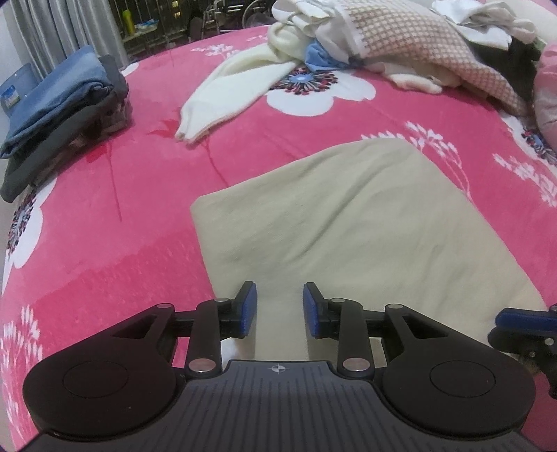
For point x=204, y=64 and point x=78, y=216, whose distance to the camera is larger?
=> point x=204, y=64
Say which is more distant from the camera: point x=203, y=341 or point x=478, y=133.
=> point x=478, y=133
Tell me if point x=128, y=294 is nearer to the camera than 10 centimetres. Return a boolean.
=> false
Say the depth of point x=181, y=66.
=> 49.6 centimetres
